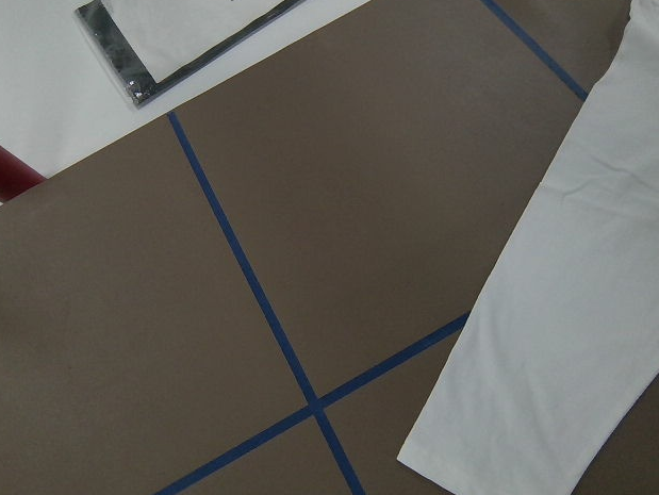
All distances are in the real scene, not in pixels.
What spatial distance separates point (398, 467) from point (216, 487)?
0.540 feet

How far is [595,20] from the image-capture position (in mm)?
561

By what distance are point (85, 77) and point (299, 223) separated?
523 millimetres

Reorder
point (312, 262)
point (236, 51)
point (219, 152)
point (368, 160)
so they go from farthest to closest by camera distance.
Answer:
point (236, 51) > point (219, 152) > point (368, 160) > point (312, 262)

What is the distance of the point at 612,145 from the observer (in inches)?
19.70

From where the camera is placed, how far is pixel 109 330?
0.518m

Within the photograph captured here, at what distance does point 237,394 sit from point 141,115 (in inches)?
19.31

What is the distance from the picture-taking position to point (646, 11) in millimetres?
550

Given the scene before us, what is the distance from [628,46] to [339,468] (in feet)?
1.745

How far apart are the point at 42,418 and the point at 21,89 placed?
1.927ft

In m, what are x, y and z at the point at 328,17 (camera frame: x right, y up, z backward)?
(-0.002, 0.357, -0.770)

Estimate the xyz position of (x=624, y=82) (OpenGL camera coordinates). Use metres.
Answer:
(0.312, 0.175, -0.524)

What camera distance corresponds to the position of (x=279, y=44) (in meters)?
0.766

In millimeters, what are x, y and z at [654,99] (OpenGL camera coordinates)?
(335, 153, -511)

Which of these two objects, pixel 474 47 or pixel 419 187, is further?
pixel 474 47

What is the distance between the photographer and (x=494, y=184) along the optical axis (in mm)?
508

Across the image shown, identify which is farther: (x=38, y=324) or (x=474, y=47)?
(x=474, y=47)

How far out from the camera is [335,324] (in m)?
0.482

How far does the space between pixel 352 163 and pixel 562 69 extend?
9.91 inches

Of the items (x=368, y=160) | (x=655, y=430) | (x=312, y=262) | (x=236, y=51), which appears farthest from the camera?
(x=236, y=51)

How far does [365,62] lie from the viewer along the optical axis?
1.947 feet

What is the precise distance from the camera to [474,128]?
1.759 feet

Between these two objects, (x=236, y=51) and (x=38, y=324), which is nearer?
(x=38, y=324)
